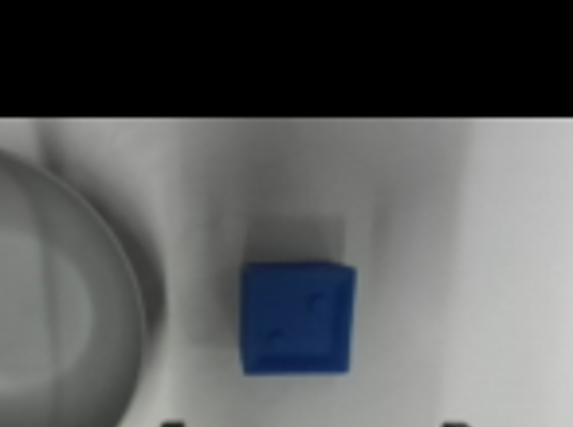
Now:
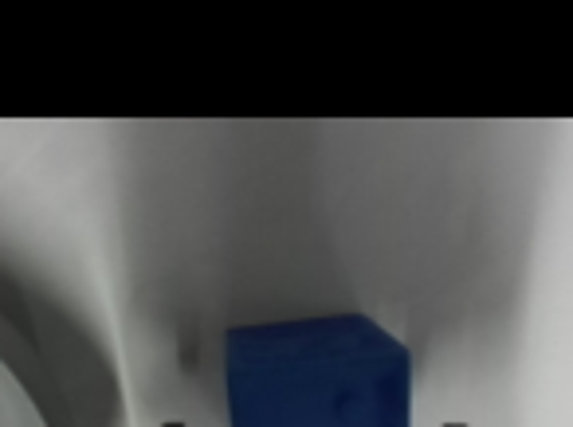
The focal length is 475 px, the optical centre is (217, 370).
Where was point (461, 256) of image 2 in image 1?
[391, 229]
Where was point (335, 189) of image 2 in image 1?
[317, 179]
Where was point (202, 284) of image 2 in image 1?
[227, 230]
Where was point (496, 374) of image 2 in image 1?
[410, 310]
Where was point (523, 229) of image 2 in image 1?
[430, 216]
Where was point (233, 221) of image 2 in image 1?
[252, 192]
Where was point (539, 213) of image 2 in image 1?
[440, 207]
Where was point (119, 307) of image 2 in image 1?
[172, 240]
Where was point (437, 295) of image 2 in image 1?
[375, 253]
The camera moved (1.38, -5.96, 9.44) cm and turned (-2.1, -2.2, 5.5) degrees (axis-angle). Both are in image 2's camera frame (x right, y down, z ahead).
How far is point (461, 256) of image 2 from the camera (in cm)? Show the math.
In image 1: (391, 229)
Lens distortion: small
Without the rotation = (391, 229) rotated by (2.1, 2.2, -5.5) degrees = (399, 190)
Disparity in y = 190 − 256 = -66 px
Pixels from centre = 190 − 370 = -180 px
Depth = (focal length × move down − pixels from centre × move ahead) / disparity = (475 × (-5.96) − (-180) × 9.44) / (-66) = (-2831 − (-1699.2)) / (-66) = -1131.8 / (-66) = 17.1 cm
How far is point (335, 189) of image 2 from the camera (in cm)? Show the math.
In image 1: (317, 179)
Lens distortion: small
Without the rotation = (317, 179) rotated by (2.1, 2.2, -5.5) degrees = (318, 147)
Disparity in y = 147 − 189 = -42 px
Pixels from centre = 147 − 370 = -223 px
Depth = (focal length × move down − pixels from centre × move ahead) / disparity = (475 × (-5.96) − (-223) × 9.44) / (-42) = (-2831 − (-2105.12)) / (-42) = -725.88 / (-42) = 17.3 cm
